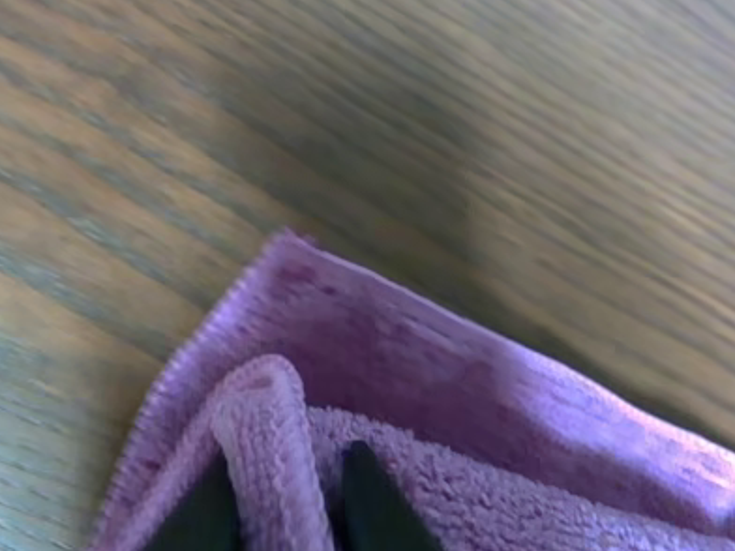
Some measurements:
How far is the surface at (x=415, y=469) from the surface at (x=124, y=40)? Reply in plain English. Somewhere around 4.8 in.
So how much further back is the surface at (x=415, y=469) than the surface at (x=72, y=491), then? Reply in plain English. About 1.0 in further away.
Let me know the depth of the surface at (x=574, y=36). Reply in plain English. Approximately 7.9 in.
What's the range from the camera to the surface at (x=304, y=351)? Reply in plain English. 5.7 in or so.
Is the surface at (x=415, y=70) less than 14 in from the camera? Yes
